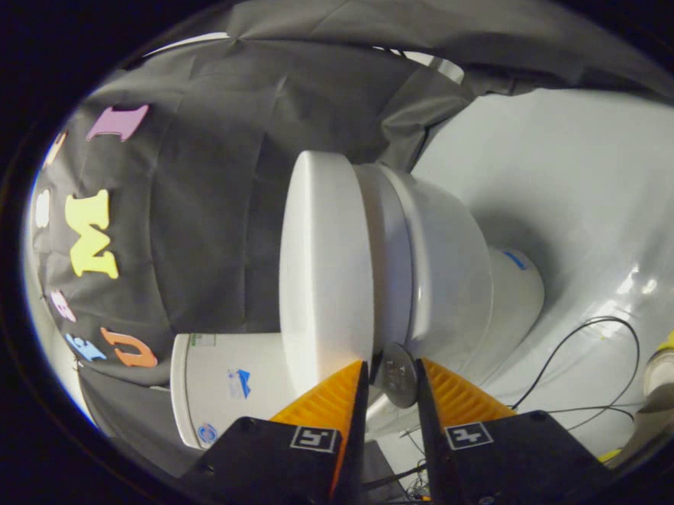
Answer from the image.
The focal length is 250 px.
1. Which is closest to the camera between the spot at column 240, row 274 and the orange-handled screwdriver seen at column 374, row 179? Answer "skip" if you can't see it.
skip
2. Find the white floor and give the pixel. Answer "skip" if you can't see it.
column 583, row 177
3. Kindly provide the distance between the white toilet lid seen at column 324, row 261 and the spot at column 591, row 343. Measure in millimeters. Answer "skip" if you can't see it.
449 millimetres
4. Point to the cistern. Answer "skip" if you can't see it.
column 224, row 383
